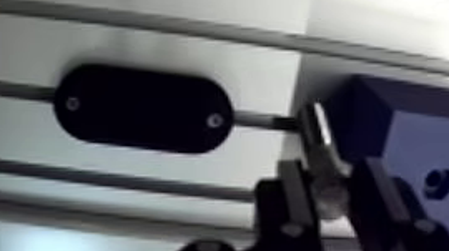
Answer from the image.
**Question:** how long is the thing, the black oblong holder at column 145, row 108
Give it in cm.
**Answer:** 10.5 cm

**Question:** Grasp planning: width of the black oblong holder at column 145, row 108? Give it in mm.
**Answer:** 44 mm

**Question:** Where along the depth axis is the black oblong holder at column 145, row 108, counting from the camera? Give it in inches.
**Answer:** 14.1 in

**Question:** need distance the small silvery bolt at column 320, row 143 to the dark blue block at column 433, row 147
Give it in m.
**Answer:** 0.156 m

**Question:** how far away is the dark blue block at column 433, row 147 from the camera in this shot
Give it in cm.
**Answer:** 32.0 cm

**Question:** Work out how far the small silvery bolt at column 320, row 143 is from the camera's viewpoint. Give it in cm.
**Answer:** 18.7 cm

